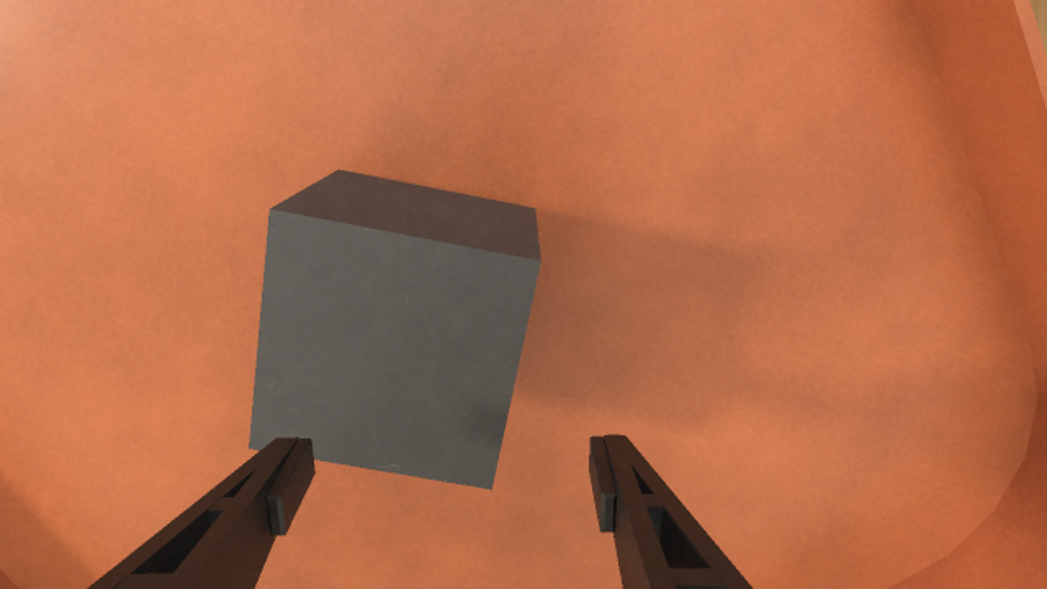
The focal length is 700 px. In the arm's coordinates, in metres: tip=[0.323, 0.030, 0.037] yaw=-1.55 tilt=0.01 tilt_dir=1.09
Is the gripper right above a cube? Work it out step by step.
Cube: pixel (393, 326)
Spot straight below the gripper: (463, 390)
Error right in the picture ≈ -0.013 m
Error up in the picture ≈ 0.012 m
Picture right, in the arm's axes = (cos(yaw), sin(yaw)) = (cos(-1.55), sin(-1.55)) = (0.021, -1.000)
Picture up, in the arm's axes = (-sin(yaw), cos(yaw)) = (1.000, 0.021)
Move = error right * picture right + error up * picture up = -0.013 * (0.021, -1.000) + 0.012 * (1.000, 0.021) = (0.012, 0.013) m
New position = tip + move = (0.323, 0.030) + (0.012, 0.013) = (0.335, 0.043) m
Distance to move = sqrt(0.012^2 + 0.013^2) = 0.018 m
Lined up (within 0.02 m)? 0.018 < 0.02, so yes
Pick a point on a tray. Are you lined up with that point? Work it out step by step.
Tray: pixel (684, 305)
Spot straight below the gripper: (463, 390)
Error right in the picture ≈ 0.052 m
Error up in the picture ≈ 0.000 m
Picture right, in the arm's axes = (cos(yaw), sin(yaw)) = (cos(-1.55), sin(-1.55)) = (0.021, -1.000)
Picture up, in the arm's axes = (-sin(yaw), cos(yaw)) = (1.000, 0.021)
Move = error right * picture right + error up * picture up = 0.052 * (0.021, -1.000) + 0.000 * (1.000, 0.021) = (0.001, -0.052) m
New position = tip + move = (0.323, 0.030) + (0.001, -0.052) = (0.324, -0.022) m
Distance to move = sqrt(0.001^2 + (-0.052)^2) = 0.052 m
Lined up (within 0.02 m)? 0.052 >= 0.02, so no
